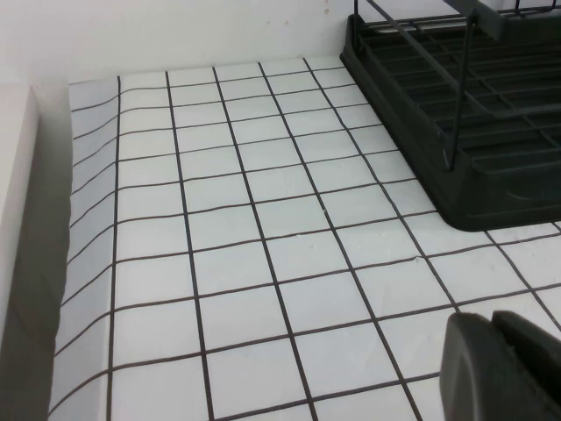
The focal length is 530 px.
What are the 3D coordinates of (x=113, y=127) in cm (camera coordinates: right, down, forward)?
(-14.6, -7.6, 46.4)

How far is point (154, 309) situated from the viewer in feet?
1.000

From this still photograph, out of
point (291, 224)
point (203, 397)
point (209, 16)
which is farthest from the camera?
point (209, 16)

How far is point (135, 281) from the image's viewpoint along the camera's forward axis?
0.322 m

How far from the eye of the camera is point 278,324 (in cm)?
29.6

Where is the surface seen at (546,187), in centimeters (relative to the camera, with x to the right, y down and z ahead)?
(16.8, -1.8, 34.3)

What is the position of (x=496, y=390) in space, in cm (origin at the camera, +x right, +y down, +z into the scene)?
(3.3, 2.7, 8.2)

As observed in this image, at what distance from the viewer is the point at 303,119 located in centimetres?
46.9

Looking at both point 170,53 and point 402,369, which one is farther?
point 170,53

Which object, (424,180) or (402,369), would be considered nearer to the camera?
(402,369)

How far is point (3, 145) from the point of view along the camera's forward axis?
441 mm

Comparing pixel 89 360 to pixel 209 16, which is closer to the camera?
pixel 89 360

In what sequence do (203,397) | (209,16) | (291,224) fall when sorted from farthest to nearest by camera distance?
(209,16), (291,224), (203,397)

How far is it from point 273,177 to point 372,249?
102 mm

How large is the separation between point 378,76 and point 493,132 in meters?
0.121

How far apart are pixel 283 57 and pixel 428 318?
0.355 meters

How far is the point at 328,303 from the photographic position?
30.7cm

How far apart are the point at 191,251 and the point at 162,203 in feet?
0.183

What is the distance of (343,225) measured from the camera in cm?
35.8

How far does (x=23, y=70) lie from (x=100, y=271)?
0.287 metres

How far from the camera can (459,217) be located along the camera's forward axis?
1.148 ft

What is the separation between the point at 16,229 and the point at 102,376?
0.162 metres

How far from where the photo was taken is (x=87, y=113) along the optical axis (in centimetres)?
48.8
